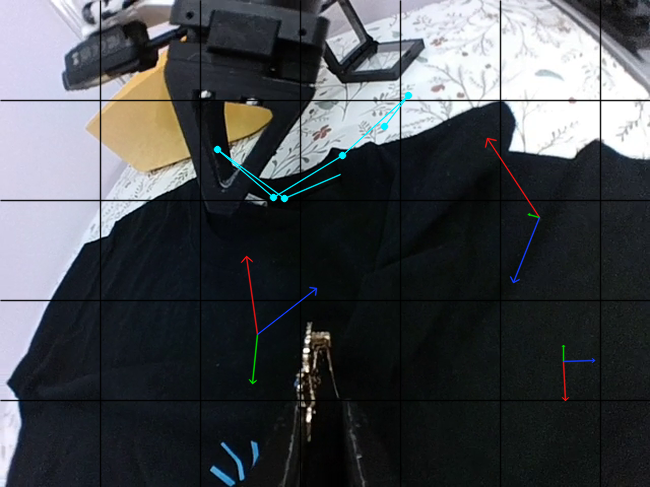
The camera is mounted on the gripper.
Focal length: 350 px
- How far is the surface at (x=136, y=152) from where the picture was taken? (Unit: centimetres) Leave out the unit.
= 40.6
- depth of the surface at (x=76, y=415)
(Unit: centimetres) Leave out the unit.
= 21.4
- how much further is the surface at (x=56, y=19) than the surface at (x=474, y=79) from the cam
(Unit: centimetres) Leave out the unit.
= 22.1
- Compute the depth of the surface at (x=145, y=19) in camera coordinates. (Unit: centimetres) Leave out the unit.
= 13.6
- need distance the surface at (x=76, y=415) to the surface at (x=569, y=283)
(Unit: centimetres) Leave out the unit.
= 34.9
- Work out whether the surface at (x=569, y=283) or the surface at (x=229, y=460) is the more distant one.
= surface at (x=229, y=460)
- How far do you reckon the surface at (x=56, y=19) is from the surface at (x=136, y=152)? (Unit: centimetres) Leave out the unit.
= 43.9
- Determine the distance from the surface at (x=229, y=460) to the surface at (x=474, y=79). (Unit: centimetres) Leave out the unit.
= 30.0
